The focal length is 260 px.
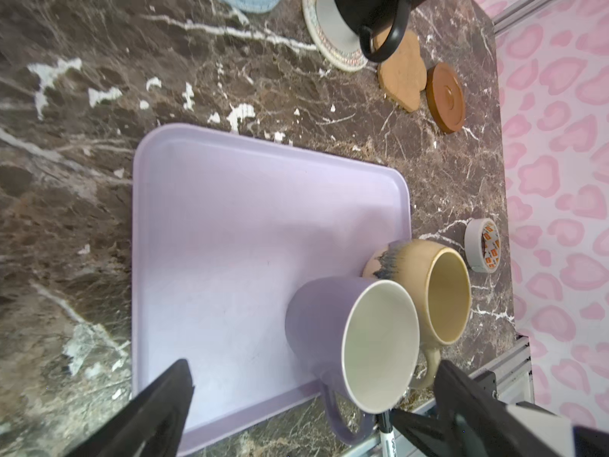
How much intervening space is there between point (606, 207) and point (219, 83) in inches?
29.21

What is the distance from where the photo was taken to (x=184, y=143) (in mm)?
202

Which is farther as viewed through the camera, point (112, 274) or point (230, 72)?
point (230, 72)

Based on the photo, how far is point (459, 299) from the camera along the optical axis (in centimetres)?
26.7

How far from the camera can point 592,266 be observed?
0.514 metres

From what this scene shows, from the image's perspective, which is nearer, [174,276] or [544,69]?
[174,276]

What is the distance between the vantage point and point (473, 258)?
440mm

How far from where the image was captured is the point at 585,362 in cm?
51.9

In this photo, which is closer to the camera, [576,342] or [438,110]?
[438,110]

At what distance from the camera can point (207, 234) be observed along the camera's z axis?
0.208 metres

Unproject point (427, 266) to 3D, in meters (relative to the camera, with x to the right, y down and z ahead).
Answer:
(0.109, 0.031, 0.224)

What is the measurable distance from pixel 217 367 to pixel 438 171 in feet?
1.332

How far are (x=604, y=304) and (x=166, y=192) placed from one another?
79.1cm

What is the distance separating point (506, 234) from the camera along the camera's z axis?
559 millimetres

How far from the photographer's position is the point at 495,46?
59.9 cm

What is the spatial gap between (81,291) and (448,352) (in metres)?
0.462

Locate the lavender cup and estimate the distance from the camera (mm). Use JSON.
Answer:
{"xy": [322, 316], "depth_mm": 194}

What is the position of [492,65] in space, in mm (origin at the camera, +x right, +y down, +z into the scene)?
(436, -352, 579)
